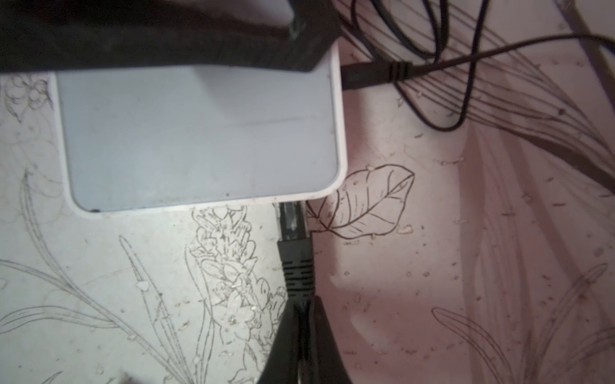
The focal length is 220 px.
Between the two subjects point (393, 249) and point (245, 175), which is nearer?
point (245, 175)

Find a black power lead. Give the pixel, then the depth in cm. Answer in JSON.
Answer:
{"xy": [366, 74], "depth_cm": 7.8}

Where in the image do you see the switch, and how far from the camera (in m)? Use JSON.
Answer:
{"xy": [199, 139], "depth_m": 0.075}

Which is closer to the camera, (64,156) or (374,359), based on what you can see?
(64,156)

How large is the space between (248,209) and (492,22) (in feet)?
0.41

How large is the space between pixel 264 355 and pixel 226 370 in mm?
20

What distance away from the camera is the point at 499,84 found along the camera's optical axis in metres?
0.09

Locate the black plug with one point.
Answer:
(292, 222)

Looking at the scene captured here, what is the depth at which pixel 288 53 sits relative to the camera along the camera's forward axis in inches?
2.45

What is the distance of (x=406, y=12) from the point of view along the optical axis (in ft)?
0.30

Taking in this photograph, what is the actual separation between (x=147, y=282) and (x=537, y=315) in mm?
174

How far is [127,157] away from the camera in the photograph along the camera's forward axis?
7.6cm

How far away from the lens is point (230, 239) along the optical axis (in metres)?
0.10

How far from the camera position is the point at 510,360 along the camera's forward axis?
94 mm

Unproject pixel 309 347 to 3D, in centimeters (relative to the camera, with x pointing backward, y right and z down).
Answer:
(-7.5, 0.3, 5.2)

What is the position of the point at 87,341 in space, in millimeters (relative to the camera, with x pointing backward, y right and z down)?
(-106, -105, 71)

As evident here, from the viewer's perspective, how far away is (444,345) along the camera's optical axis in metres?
0.10

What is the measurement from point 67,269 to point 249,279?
90 millimetres

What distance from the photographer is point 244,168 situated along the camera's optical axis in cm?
7.4
